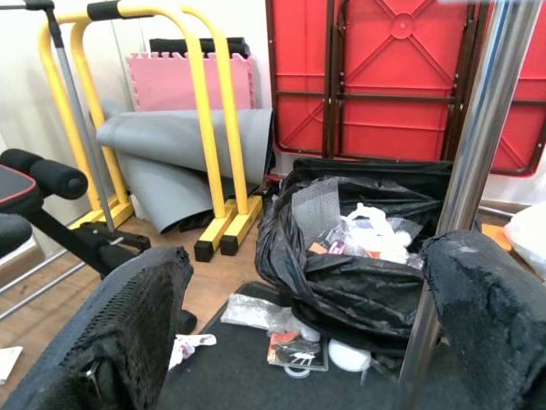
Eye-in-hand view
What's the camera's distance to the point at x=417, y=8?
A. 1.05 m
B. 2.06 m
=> A
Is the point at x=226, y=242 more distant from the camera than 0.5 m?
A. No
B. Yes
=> B
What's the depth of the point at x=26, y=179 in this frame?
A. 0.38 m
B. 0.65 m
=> B
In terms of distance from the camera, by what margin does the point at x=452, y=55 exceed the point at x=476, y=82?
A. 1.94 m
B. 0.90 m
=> B
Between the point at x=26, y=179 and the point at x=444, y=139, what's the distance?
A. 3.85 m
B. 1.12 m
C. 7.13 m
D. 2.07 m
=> B
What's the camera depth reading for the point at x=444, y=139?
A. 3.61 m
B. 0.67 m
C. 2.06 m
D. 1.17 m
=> D
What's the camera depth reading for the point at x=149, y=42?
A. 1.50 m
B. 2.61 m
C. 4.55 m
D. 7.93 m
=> A
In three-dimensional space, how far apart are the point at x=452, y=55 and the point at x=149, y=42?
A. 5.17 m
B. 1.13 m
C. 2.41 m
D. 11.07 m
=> B
